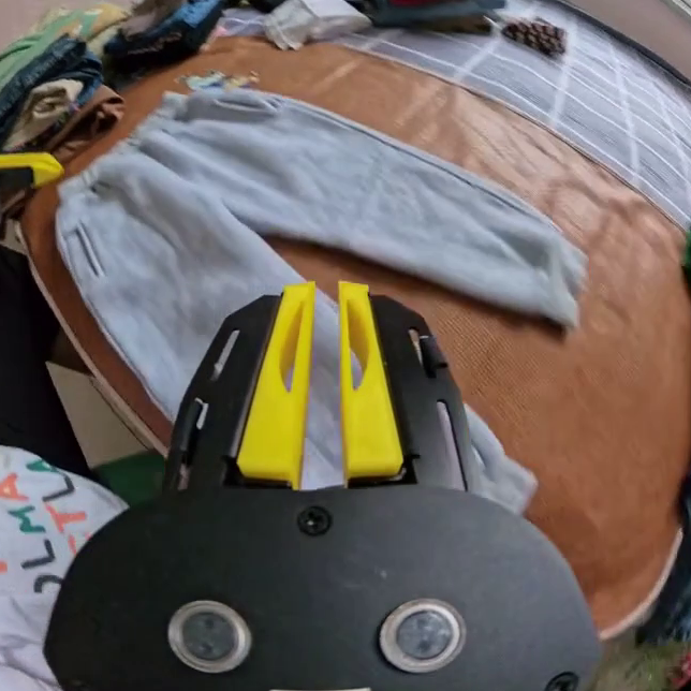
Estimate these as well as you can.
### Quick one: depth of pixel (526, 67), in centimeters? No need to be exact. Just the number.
42

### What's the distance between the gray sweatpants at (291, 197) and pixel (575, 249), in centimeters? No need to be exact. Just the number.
35

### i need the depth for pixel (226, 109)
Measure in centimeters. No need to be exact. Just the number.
32

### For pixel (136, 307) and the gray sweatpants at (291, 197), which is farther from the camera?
gray sweatpants at (291, 197)

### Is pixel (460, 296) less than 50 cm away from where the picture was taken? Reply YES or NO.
YES

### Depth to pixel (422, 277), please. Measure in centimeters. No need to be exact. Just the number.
28

